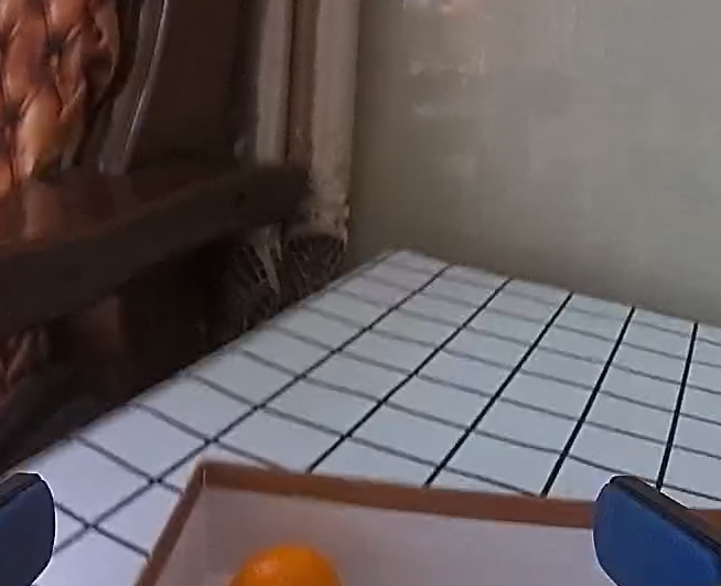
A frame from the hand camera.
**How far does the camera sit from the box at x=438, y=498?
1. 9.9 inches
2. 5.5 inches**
1.

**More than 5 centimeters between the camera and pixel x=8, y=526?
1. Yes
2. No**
1.

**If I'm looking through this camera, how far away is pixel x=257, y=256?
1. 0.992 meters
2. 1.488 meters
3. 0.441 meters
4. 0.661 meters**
4.

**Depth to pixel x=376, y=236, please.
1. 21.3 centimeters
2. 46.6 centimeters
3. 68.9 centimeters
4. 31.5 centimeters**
3.

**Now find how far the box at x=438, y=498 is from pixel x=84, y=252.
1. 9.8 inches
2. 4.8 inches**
1.

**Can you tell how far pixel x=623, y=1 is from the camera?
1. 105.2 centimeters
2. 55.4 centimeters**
2.

